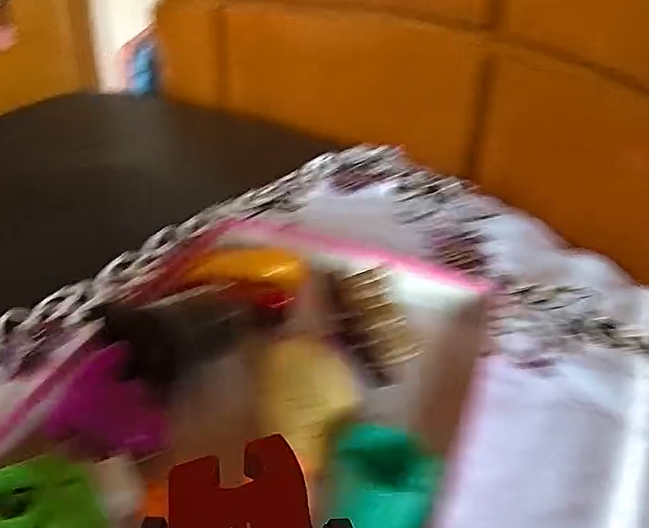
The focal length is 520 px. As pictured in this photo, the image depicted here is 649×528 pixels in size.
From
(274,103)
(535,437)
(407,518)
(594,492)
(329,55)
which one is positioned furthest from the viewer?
(274,103)

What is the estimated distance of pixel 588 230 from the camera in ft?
1.52

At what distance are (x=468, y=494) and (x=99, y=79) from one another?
1.98 metres

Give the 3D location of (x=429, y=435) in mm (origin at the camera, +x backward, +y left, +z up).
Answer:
(-237, -52, -79)

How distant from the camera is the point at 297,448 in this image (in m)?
0.19

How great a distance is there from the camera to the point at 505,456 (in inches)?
9.23

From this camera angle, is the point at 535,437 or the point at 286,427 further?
the point at 535,437

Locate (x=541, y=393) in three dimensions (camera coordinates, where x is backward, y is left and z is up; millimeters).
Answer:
(-272, -125, -66)

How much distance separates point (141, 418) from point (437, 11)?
46.7cm

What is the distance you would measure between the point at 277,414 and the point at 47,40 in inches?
74.57

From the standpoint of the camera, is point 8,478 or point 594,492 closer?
point 8,478

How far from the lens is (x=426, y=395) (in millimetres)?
259

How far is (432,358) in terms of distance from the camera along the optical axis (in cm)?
28.3

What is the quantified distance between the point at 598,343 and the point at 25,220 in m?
0.47

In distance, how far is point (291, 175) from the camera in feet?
1.60

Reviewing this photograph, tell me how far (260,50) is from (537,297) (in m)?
0.47

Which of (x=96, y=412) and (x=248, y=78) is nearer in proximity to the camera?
(x=96, y=412)

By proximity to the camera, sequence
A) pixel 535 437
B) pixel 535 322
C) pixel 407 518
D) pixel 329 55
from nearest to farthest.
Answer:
pixel 407 518 < pixel 535 437 < pixel 535 322 < pixel 329 55

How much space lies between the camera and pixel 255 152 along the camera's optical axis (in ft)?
1.80

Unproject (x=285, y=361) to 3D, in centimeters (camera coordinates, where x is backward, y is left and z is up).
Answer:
(-18.4, 1.4, -3.5)

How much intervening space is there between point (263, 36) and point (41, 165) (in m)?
0.32

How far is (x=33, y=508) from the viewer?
5.87 inches

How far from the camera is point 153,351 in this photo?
8.56 inches
